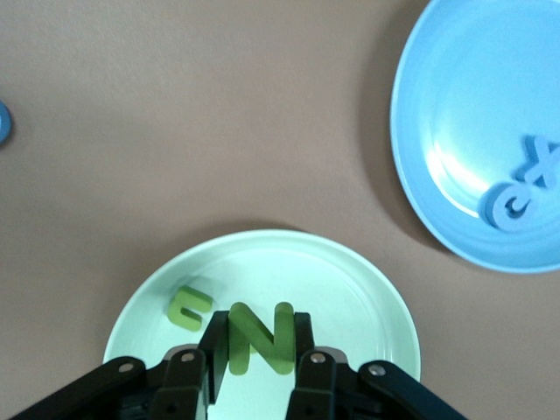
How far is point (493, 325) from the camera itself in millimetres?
247

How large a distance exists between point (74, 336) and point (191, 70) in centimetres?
18.2

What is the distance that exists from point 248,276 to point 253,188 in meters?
0.055

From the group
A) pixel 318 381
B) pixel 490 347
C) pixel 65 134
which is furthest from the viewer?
pixel 490 347

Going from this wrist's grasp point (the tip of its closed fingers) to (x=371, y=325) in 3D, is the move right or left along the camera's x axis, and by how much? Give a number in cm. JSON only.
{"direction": "right", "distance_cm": 6.9}

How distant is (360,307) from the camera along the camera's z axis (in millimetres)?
222

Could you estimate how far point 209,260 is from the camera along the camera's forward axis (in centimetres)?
20.5

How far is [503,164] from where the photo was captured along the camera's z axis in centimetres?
21.8

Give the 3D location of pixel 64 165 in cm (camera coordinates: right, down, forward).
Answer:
(-13.0, -2.9, 20.0)

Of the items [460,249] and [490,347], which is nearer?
[460,249]

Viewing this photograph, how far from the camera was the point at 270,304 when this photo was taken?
0.710ft

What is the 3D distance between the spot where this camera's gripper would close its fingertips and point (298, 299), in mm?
58

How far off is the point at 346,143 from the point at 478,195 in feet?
0.302

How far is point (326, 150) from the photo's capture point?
0.216 metres

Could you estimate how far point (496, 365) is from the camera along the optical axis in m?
0.251

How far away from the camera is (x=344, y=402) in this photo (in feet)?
0.350

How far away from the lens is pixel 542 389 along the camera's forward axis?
0.851ft

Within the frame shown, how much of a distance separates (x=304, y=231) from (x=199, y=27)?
13.8cm

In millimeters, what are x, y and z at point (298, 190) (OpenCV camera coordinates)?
(10, -15, 217)

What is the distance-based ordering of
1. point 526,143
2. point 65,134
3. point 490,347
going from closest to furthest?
point 65,134 < point 526,143 < point 490,347

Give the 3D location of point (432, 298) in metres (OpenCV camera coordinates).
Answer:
(0.106, 0.060, 0.239)

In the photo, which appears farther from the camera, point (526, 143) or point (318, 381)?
point (526, 143)

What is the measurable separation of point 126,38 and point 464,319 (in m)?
0.288

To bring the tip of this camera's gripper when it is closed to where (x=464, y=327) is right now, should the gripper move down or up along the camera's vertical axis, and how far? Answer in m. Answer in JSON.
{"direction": "down", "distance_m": 0.021}

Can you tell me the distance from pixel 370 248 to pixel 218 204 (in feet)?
0.344

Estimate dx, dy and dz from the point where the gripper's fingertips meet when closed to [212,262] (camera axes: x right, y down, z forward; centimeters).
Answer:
(-3.3, -3.2, 4.3)
